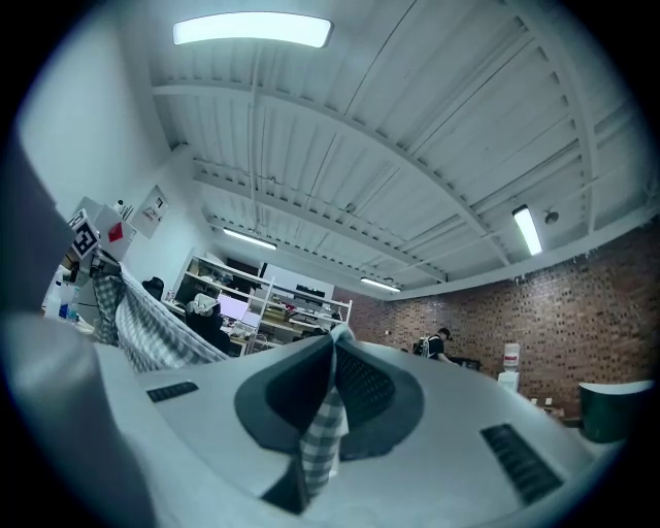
<question>At what distance from the camera does the point at (344, 251) appear, in cm? Roughly is fine. Write numbers in words.</question>
<answer>Three hundred thirty-eight centimetres.</answer>
<question>how far is the point at (359, 226) from the point at (366, 192) in real life
Answer in cm. Roughly is fine. Write numbers in words.</question>
<answer>Seventy-two centimetres.</answer>
<question>When you look at this photo, can you tell me which of the two, the point at (200, 286) or the point at (225, 260), is positioned farther away from the camera that took it?</question>
<answer>The point at (225, 260).</answer>
<question>Depth estimate for the point at (375, 218), please. Answer in cm. Roughly is fine. Write numbers in words.</question>
<answer>Two hundred nineteen centimetres.</answer>
<question>What distance separates the point at (366, 192) from the camera, in cm? Roughly is fine. Write numbers in words.</question>
<answer>One hundred eighty-one centimetres.</answer>
<question>Range to the point at (302, 319), in cm? Roughly is fine. Write numbers in words.</question>
<answer>Three hundred forty-six centimetres.</answer>
